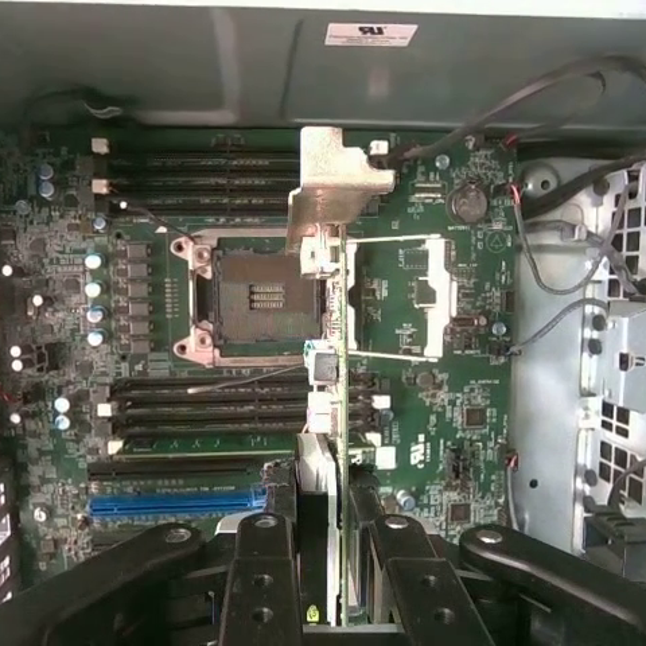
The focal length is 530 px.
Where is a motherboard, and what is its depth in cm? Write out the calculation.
Location: (164, 319)
Edges: (0, 357), (508, 343)
Apparent size = √((508 - 0)² + (357 - 343)²) = 508 px
Actual size ≈ 28.5 cm
Distance = focal length · actual size / apparent size = 530 · 28.5 / 508 = 29.7 cm
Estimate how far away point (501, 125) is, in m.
0.28
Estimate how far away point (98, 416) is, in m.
0.29
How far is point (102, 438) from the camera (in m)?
0.29
